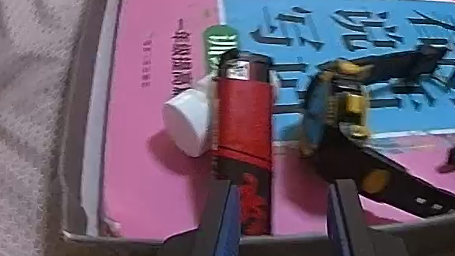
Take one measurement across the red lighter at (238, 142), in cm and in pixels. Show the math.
Physical size ≈ 2.2 cm
Edges: (212, 142), (273, 143)
Apparent size = sqrt((273 - 212)^2 + (143 - 142)^2) = 61 px
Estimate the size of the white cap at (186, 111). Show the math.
Physical size ≈ 2.7 cm
Edges: (185, 154), (188, 88)
Apparent size = sqrt((188 - 185)^2 + (154 - 88)^2) = 66 px
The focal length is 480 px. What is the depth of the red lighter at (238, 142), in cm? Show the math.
Depth = focal length * physical size / apparent size = 480 * 2.2 / 61 = 17.3 cm
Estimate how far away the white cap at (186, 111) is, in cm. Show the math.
Depth = focal length * physical size / apparent size = 480 * 2.7 / 66 = 19.6 cm
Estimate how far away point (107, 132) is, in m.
0.194
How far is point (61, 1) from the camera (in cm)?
25.1
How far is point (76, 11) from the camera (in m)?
0.248
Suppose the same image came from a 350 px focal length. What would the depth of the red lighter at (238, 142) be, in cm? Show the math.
Depth = focal length * physical size / apparent size = 350 * 2.2 / 61 = 12.6 cm
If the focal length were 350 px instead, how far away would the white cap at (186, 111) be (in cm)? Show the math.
Depth = focal length * physical size / apparent size = 350 * 2.7 / 66 = 14.3 cm
